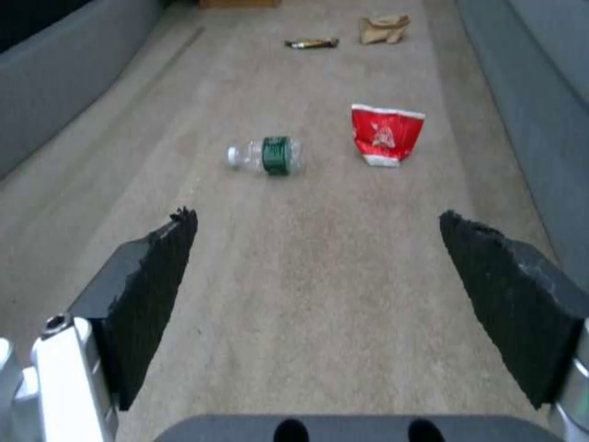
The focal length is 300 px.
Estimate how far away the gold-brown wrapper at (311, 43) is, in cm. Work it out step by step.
Real size: about 20.3 cm
Edges: (285, 45), (339, 42)
Size in pixels = sqrt((339 - 285)^2 + (45 - 42)^2) = 54 px
Distance = focal length * real size / size in pixels = 300 * 20.3 / 54 = 112.8 cm
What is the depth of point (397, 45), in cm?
108.2
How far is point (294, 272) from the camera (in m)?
0.536
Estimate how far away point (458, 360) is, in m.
0.429
